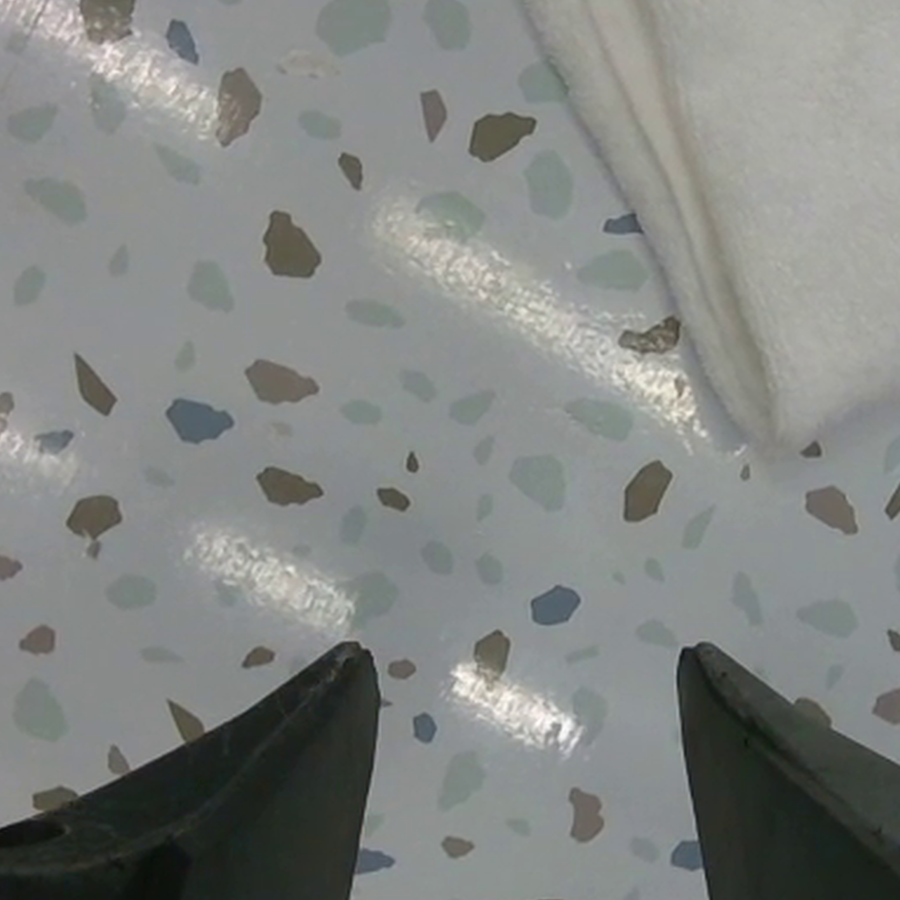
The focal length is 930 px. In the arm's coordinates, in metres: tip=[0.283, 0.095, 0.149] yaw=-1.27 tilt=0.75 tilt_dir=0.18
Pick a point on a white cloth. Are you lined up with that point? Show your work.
White cloth: pixel (887, 175)
Going straight down, the gripper lands at: (479, 547)
Gap right in the image ~ 0.109 m
Gap up in the image ~ 0.104 m
Image right, in the arm's axes = (cos(yaw), sin(yaw)) = (cos(-1.27), sin(-1.27)) = (0.296, -0.955)
Image up, in the arm's axes = (-sin(yaw), cos(yaw)) = (0.955, 0.296)
Move = gap right * image right + gap up * image up = 0.109 * (0.296, -0.955) + 0.104 * (0.955, 0.296) = (0.132, -0.073) m
Target = tip + move = (0.283, 0.095) + (0.132, -0.073) = (0.415, 0.022) m
Length of the move = sqrt(0.132**2 + (-0.073)**2) = 0.151 m
Lined up (within 0.02 m)? 0.151 >= 0.02, so no
